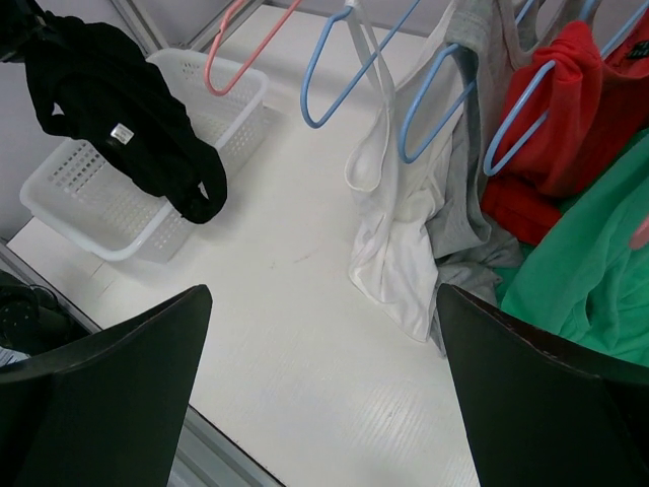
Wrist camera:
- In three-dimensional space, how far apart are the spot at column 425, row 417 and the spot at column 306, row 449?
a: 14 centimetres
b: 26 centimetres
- a
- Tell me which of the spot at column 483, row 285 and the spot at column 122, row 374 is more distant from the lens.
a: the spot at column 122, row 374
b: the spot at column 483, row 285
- b
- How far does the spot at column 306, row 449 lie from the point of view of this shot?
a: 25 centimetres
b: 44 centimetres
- b
